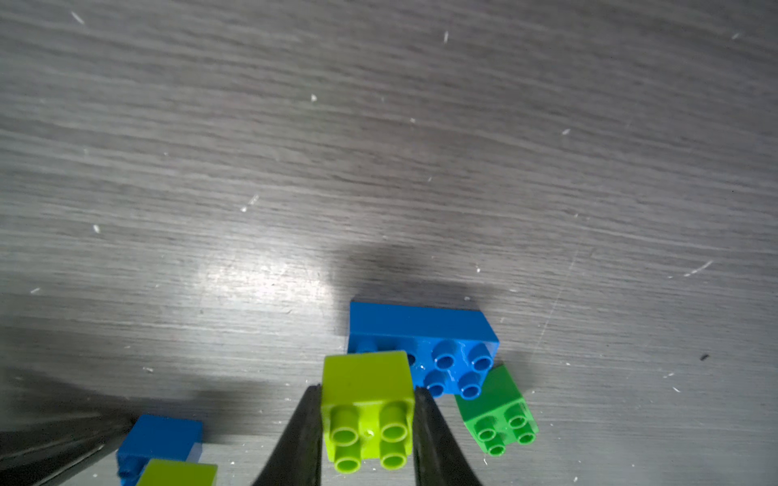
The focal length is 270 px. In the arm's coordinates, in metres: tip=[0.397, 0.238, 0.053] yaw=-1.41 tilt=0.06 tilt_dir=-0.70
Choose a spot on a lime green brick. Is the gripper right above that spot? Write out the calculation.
Lime green brick: pixel (368, 402)
Spot straight below the gripper: (378, 400)
Error right in the image ≈ -0.004 m
Error up in the image ≈ 0.009 m
Image right, in the arm's axes = (cos(yaw), sin(yaw)) = (cos(-1.41), sin(-1.41)) = (0.160, -0.987)
Image up, in the arm's axes = (-sin(yaw), cos(yaw)) = (0.987, 0.160)
Move = error right * image right + error up * image up = -0.004 * (0.160, -0.987) + 0.009 * (0.987, 0.160) = (0.008, 0.005) m
Goal = tip + move = (0.397, 0.238) + (0.008, 0.005) = (0.405, 0.243) m
Distance to move = sqrt(0.008^2 + 0.005^2) = 0.009 m
Lined up (within 0.02 m)? 0.009 < 0.02, so yes
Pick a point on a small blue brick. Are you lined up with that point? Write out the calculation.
Small blue brick: pixel (449, 341)
Spot straight below the gripper: (378, 400)
Error right in the image ≈ 0.029 m
Error up in the image ≈ 0.005 m
Image right, in the arm's axes = (cos(yaw), sin(yaw)) = (cos(-1.41), sin(-1.41)) = (0.160, -0.987)
Image up, in the arm's axes = (-sin(yaw), cos(yaw)) = (0.987, 0.160)
Move = error right * image right + error up * image up = 0.029 * (0.160, -0.987) + 0.005 * (0.987, 0.160) = (0.010, -0.028) m
Goal = tip + move = (0.397, 0.238) + (0.010, -0.028) = (0.407, 0.210) m
Distance to move = sqrt(0.010^2 + (-0.028)^2) = 0.030 m
Lined up (within 0.02 m)? 0.030 >= 0.02, so no
